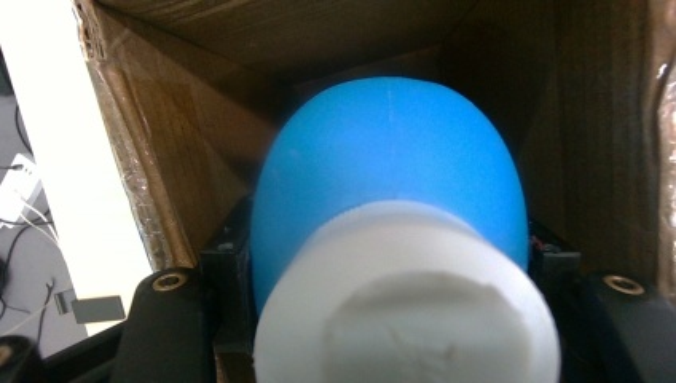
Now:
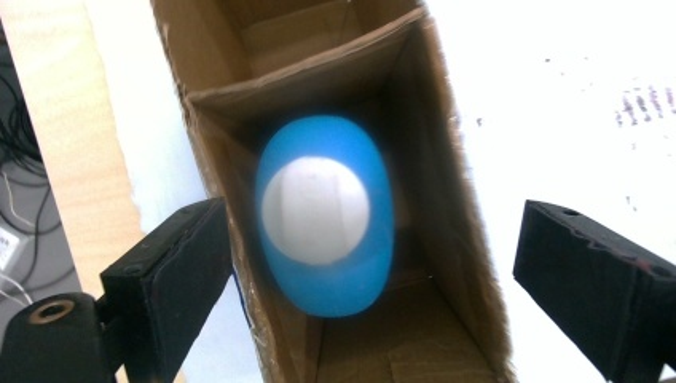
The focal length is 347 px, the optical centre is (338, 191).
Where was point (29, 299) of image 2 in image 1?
[51, 230]
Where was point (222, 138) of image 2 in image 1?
[184, 85]
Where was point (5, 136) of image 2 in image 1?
hidden
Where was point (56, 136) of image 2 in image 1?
[29, 64]
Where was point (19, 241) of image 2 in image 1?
[42, 173]
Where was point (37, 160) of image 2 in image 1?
hidden
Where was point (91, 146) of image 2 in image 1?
[70, 80]
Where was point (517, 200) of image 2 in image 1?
hidden
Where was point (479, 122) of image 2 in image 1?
hidden
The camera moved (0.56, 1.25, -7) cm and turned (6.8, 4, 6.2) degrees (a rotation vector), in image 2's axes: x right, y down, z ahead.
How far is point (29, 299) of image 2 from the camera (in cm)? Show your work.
In image 1: (51, 230)
Lens distortion: small
Without the rotation = (51, 230) rotated by (-6.8, -4, -6.2) degrees = (8, 312)
Disparity in x = 8 − 29 = -21 px
Pixels from centre = 8 − 338 = -330 px
Depth = (focal length × move right − pixels from centre × move ahead) / disparity = (347 × 0.56 − (-330) × (-7)) / (-21) = (194.32 − 2310) / (-21) = -2115.68 / (-21) = 100.7 cm
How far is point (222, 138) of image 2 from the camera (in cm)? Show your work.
In image 1: (184, 85)
Lens distortion: small
Without the rotation = (184, 85) rotated by (-6.8, -4, -6.2) degrees = (150, 144)
Disparity in x = 150 − 222 = -72 px
Pixels from centre = 150 − 338 = -188 px
Depth = (focal length × move right − pixels from centre × move ahead) / disparity = (347 × 0.56 − (-188) × (-7)) / (-72) = (194.32 − 1316) / (-72) = -1121.68 / (-72) = 15.6 cm
